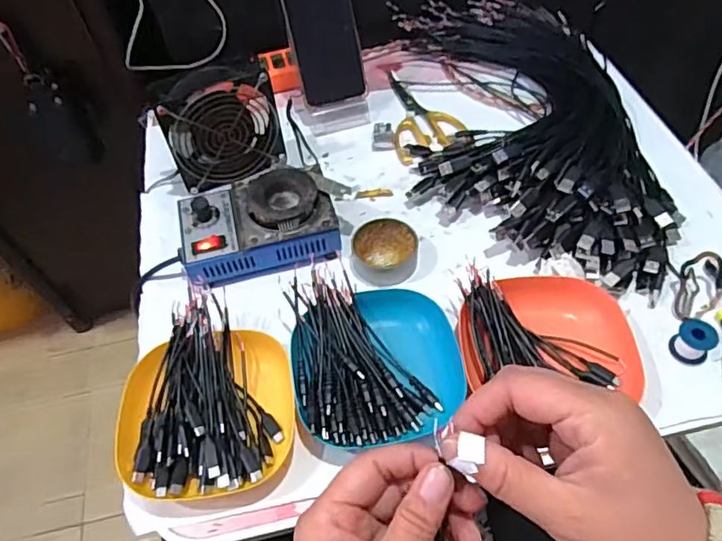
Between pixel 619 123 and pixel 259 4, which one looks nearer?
pixel 619 123

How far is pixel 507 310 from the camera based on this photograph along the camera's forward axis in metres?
0.480

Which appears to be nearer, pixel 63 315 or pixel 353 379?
pixel 353 379

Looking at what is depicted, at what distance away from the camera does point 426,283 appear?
53.8 centimetres

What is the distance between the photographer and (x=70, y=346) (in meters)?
1.098

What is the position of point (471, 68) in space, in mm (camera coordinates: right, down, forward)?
(143, -260, 736)

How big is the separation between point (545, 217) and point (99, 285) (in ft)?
2.760

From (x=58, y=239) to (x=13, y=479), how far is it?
429mm

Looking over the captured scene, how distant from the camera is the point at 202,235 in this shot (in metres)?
0.541

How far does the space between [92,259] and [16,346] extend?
319mm

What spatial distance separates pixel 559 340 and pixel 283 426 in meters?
0.246

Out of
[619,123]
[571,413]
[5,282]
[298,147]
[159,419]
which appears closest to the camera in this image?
[571,413]

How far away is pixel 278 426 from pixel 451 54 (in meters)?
0.542

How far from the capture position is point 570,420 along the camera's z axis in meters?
0.235

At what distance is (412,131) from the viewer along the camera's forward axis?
66.5 cm

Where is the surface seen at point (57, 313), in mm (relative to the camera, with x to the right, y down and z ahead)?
(-598, 85, 1100)

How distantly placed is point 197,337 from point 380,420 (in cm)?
16.8

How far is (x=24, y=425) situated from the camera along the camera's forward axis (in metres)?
1.007

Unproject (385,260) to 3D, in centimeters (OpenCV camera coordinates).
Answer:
(2.4, -1.0, 55.5)

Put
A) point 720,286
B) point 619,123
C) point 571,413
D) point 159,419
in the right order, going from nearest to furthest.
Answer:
point 571,413, point 159,419, point 720,286, point 619,123

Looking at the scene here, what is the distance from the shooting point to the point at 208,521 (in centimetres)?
41.3

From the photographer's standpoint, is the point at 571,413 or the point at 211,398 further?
the point at 211,398

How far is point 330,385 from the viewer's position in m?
0.446
